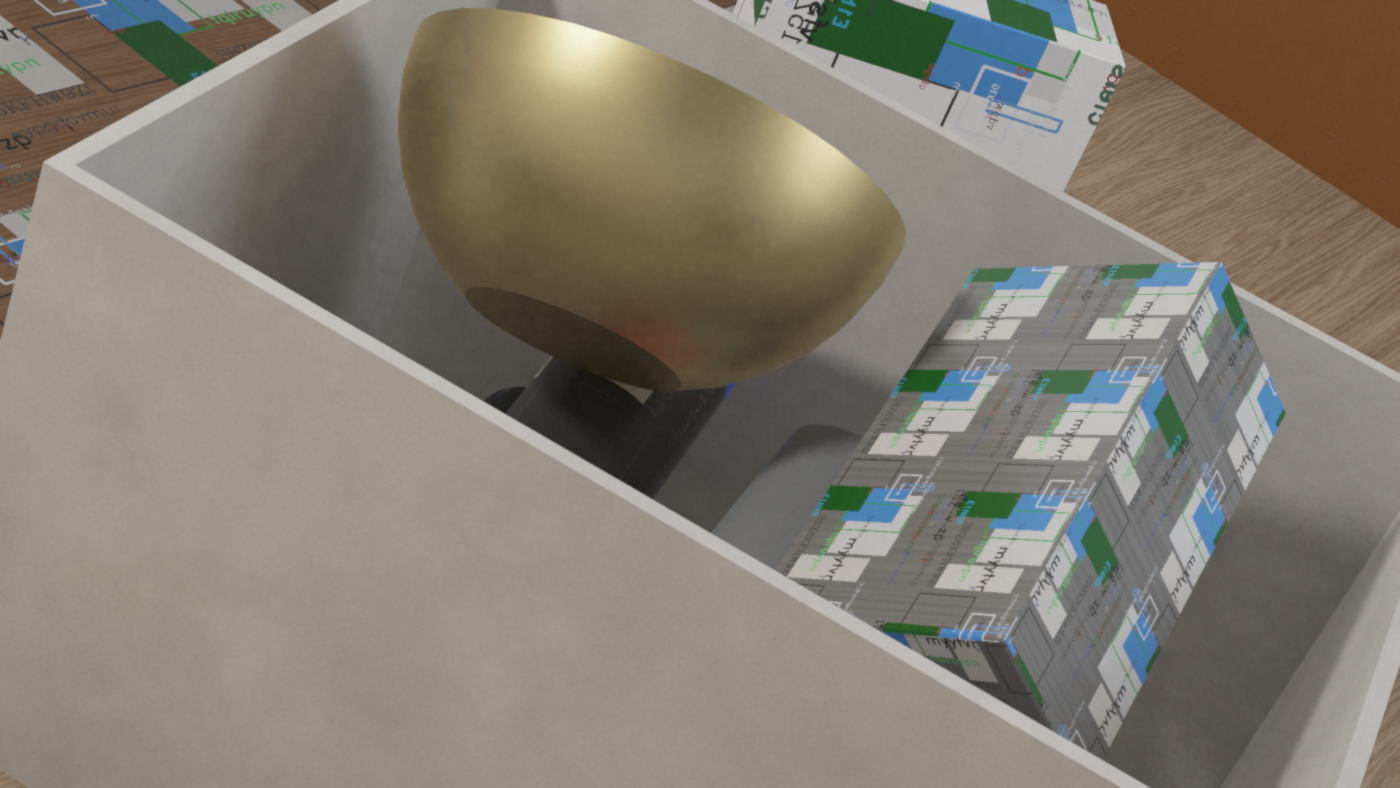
A string stretched from the box near (1050,483) to the bowl near (631,203) would measure 15.2 cm.
The z-distance from the camera to the box near (1050,483) is 75.2 cm.
For the spot at pixel (1345,154) versus the bowl near (631,203), closer to the camera is the bowl near (631,203).
Measured in 3D, the distance from the spot at pixel (1241,123) to the spot at pixel (418,714) is 99.2 cm.
The segment joining the spot at pixel (873,469) and the spot at pixel (1246,528) has a length of 20.6 cm.
The spot at pixel (873,469) lies at roughly 79.8 cm from the camera.
Measured from the camera, the spot at pixel (325,250) is 94.1 cm away.
Of the spot at pixel (418,714) and the spot at pixel (257,38), the one farther from the camera is the spot at pixel (257,38).
